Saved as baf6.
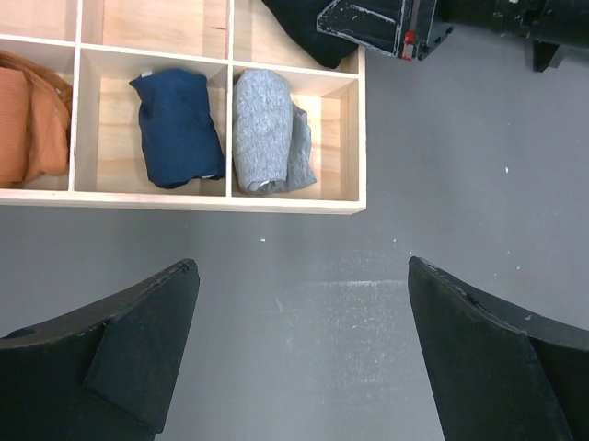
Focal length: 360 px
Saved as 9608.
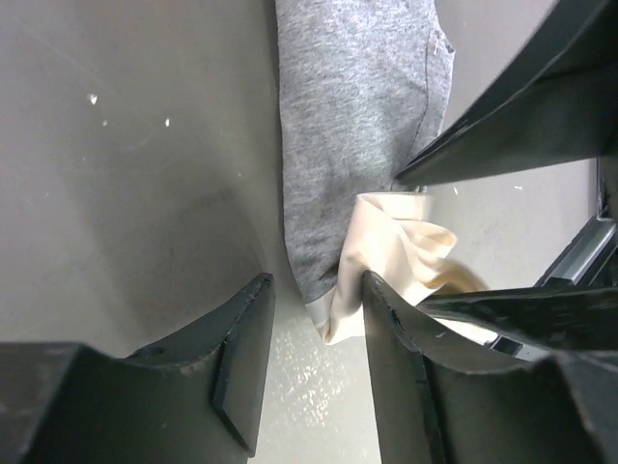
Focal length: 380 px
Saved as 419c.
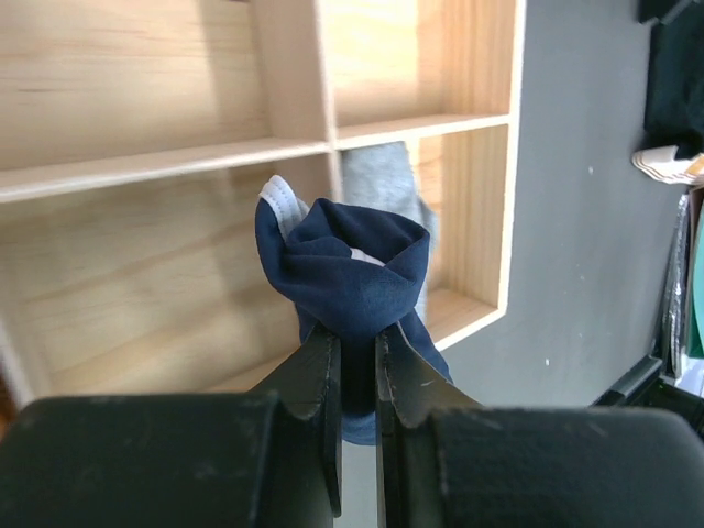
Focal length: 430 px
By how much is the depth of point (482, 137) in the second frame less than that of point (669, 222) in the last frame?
15.4in

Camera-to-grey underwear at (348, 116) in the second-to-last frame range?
5.7in

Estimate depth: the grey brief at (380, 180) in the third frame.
7.1in

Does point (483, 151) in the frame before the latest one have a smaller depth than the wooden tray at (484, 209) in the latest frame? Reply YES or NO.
YES

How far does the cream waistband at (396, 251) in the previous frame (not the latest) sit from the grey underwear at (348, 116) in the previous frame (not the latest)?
2.2in

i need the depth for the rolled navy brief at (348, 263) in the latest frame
4.6in

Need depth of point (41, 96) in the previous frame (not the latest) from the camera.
4.0in

